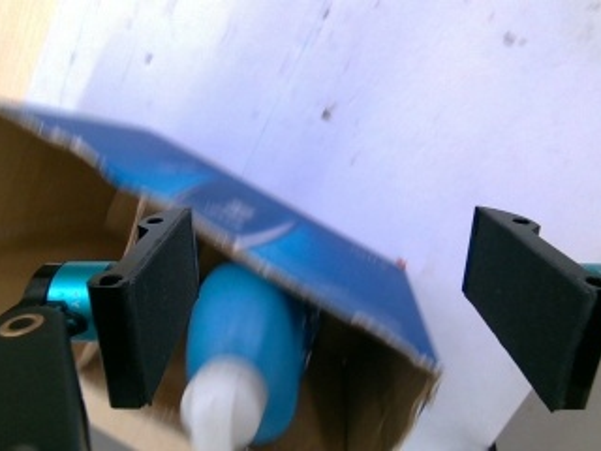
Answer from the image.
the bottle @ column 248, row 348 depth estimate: 6 in
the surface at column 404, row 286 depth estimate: 11 in
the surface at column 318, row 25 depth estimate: 12 in
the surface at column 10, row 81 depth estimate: 14 in
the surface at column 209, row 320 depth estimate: 7 in
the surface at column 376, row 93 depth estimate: 12 in
